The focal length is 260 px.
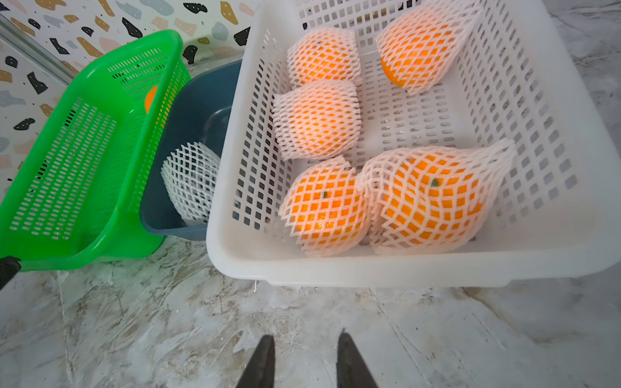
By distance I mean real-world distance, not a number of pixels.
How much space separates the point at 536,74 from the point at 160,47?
0.505 m

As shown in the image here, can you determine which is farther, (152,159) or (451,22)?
(152,159)

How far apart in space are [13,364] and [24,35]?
2.126 ft

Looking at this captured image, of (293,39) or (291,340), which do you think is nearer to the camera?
(291,340)

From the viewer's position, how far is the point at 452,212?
0.188 meters

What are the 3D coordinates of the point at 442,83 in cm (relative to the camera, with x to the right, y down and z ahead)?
(15.9, -12.4, 31.6)

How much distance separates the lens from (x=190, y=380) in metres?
0.269

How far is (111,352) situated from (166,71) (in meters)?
0.356

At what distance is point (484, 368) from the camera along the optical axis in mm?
200

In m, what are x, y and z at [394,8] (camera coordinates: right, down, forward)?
(0.106, -0.221, 0.337)

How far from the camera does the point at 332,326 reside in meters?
0.248

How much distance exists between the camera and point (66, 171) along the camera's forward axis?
43.2 centimetres

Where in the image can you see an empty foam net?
[190, 180]

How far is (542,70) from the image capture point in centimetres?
18.0

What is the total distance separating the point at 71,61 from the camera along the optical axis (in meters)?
0.630

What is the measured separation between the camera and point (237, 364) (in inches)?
10.26

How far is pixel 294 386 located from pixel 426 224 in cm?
18.4

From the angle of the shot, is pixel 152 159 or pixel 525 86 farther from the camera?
pixel 152 159
